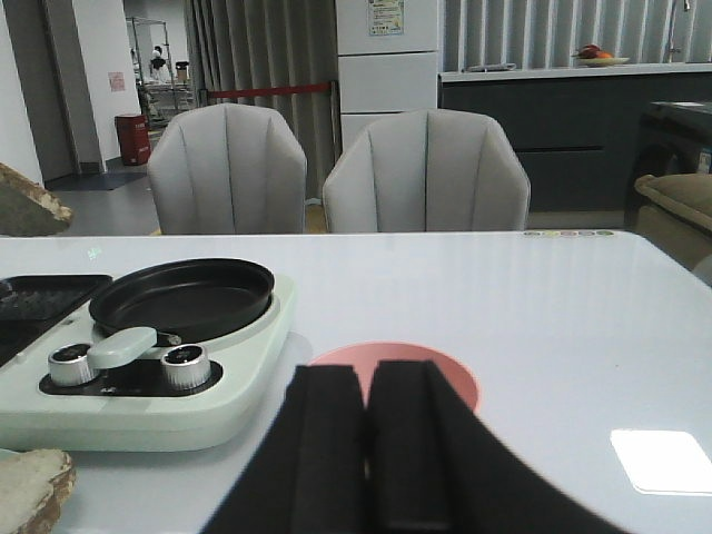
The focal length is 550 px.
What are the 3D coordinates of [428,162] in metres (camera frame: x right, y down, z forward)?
(0.188, -0.226, 1.356)

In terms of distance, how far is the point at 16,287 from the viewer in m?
0.600

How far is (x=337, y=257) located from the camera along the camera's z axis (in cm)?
81.6

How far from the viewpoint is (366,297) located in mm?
670

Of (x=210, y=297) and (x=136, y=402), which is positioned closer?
(x=136, y=402)

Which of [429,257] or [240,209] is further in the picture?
[240,209]

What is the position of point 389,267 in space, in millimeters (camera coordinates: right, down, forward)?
(52, 19, 767)

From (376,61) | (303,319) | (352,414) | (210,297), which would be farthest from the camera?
(376,61)

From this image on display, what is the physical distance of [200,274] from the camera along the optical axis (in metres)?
0.582

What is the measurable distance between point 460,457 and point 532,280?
2.157 ft

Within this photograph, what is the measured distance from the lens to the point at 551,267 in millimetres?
739

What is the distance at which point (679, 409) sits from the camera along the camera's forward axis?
1.433 ft

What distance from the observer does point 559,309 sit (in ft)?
2.029

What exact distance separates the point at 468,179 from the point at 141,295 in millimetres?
926

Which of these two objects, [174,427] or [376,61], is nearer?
[174,427]

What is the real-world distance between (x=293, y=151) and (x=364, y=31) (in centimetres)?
168.8

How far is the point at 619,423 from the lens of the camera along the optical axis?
1.392 ft

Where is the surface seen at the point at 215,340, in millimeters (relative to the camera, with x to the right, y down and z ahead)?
(-113, 71, 449)

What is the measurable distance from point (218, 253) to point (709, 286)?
0.666 meters

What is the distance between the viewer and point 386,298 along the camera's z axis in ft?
2.179

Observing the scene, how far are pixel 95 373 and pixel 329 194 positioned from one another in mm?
927

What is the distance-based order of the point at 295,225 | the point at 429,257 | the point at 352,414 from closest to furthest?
1. the point at 352,414
2. the point at 429,257
3. the point at 295,225

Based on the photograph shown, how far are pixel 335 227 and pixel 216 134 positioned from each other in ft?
2.362
